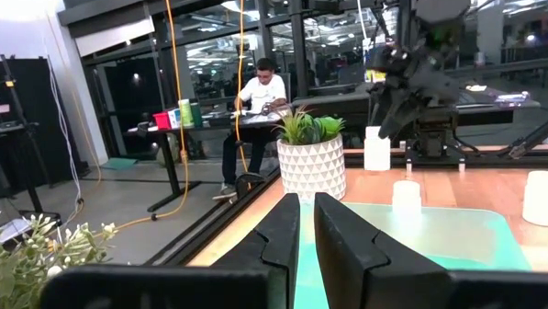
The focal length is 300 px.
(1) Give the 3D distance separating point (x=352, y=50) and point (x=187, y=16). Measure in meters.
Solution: 2.04 m.
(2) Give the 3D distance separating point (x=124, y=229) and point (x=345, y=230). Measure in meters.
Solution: 2.74 m.
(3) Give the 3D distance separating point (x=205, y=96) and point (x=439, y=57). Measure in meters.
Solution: 3.58 m.
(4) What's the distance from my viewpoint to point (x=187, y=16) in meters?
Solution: 3.63 m.
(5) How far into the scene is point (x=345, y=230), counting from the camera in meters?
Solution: 0.07 m.
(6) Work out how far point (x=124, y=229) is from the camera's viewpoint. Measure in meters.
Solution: 2.43 m.
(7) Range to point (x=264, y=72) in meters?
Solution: 2.26 m.
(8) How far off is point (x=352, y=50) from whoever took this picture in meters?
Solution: 3.20 m.
